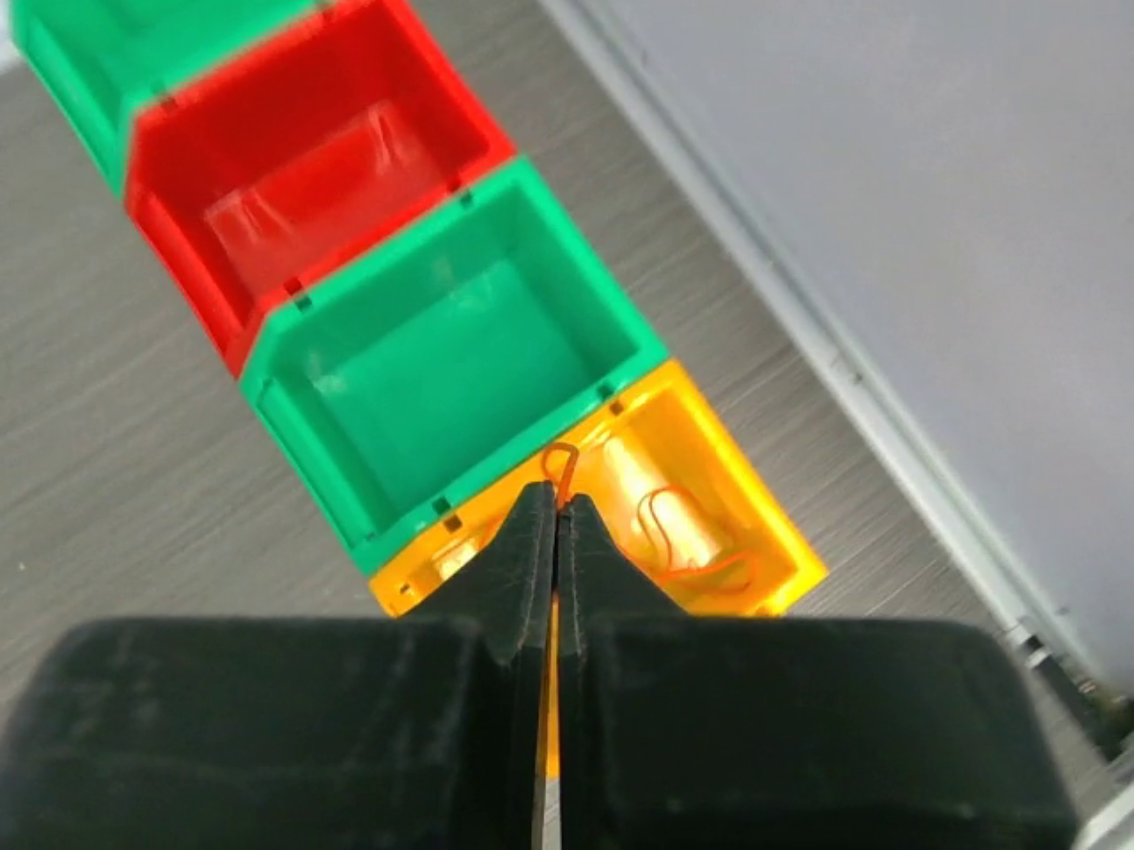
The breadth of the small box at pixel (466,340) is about 4.7 inches.
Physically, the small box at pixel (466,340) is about 7.1 inches in length.
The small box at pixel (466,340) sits 15.5 inches from the camera.
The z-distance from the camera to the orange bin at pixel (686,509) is 15.1 inches.
